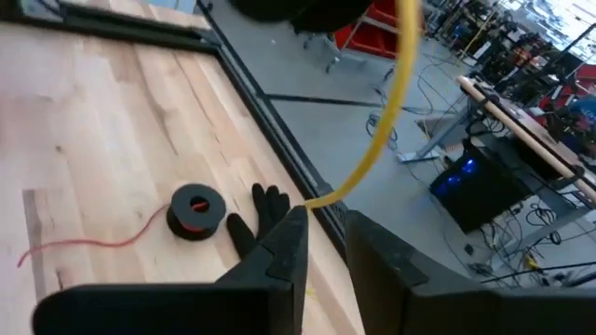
(1) Which one is more in the foreground, the black spool or the black frame rail?
Solution: The black spool.
(2) I'm about to grab the black spool. How wide is it?
Solution: About 6.2 centimetres.
(3) Where along the depth axis is the black glove located at 272,203, counting from the camera?
Solution: About 45.9 centimetres.
